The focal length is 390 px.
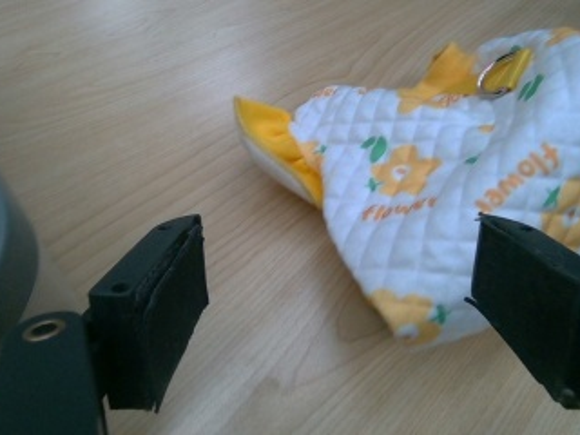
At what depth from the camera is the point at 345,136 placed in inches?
7.28

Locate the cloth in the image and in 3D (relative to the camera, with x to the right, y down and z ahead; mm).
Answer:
(459,182), at (62, -13, 141)

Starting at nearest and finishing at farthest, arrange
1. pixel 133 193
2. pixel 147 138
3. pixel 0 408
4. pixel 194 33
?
pixel 0 408, pixel 133 193, pixel 147 138, pixel 194 33

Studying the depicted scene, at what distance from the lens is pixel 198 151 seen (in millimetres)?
233

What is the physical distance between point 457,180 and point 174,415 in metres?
0.14

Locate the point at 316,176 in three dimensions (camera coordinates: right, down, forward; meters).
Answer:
(0.013, -0.019, 0.187)

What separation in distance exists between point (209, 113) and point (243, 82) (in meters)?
0.04

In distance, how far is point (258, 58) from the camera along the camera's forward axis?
11.36 inches

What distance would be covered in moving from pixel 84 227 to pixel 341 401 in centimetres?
14.9

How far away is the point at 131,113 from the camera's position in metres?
0.25

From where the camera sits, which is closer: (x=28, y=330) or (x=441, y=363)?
(x=28, y=330)

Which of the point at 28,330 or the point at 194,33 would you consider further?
the point at 194,33

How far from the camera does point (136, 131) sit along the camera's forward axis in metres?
0.24

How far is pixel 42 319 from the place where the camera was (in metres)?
0.07

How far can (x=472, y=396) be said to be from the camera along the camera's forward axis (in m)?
0.16

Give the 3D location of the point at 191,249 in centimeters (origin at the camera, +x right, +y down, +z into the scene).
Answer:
(-2.3, 0.7, 9.1)

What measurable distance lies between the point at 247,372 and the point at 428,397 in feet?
0.24

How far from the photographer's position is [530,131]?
0.439 ft
